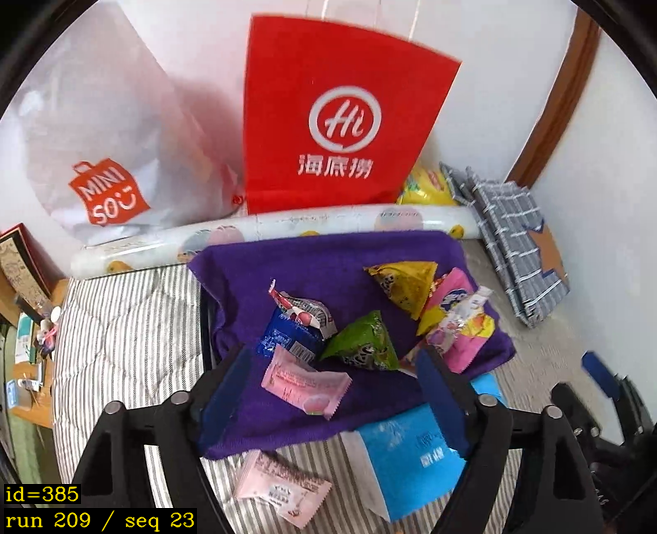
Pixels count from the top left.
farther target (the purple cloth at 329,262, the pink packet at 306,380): the purple cloth
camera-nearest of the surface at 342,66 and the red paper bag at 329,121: the surface at 342,66
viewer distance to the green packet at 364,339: 21 centimeters
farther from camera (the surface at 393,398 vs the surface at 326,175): the surface at 326,175
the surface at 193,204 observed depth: 27 centimeters
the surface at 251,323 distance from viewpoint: 25 centimeters
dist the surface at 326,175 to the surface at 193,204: 17 centimeters
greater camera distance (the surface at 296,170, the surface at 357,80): the surface at 296,170
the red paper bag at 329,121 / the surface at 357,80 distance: 6 centimeters
